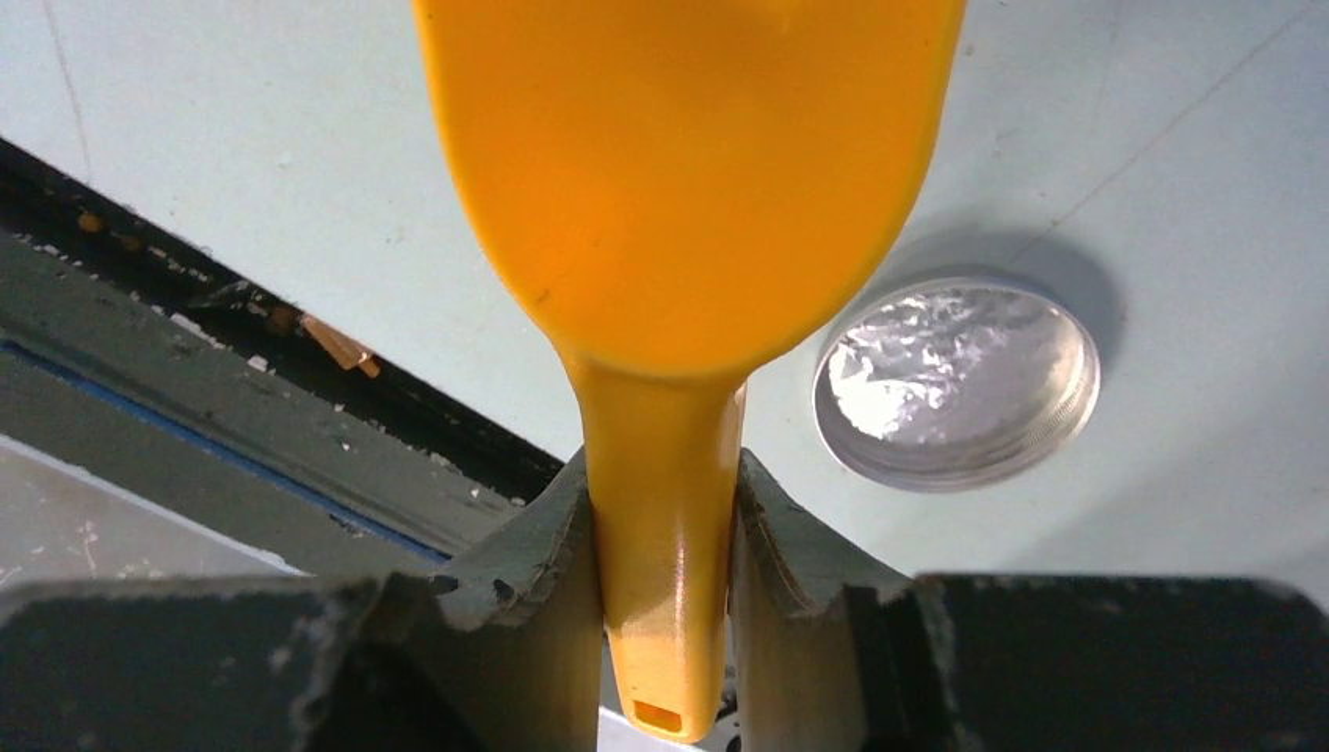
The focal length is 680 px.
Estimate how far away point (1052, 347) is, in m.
0.21
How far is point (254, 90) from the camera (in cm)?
18.9
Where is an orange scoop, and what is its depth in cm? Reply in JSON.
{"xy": [690, 137], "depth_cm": 7.3}
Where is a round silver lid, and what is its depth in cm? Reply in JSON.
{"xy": [956, 372], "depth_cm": 22.0}
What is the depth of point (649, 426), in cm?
9.5
